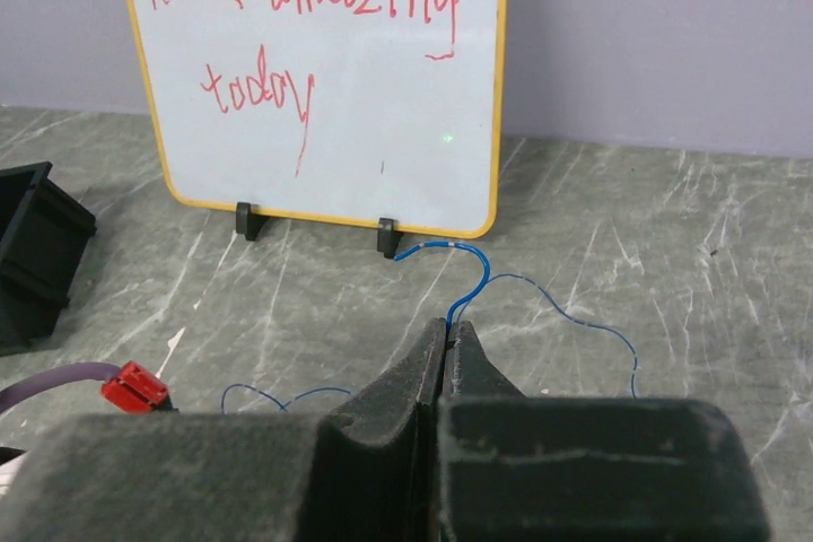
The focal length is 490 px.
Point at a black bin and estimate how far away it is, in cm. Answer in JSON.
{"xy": [37, 225], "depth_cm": 46.0}
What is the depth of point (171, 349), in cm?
44.1
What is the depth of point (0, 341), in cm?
42.9
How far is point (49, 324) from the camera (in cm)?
46.2
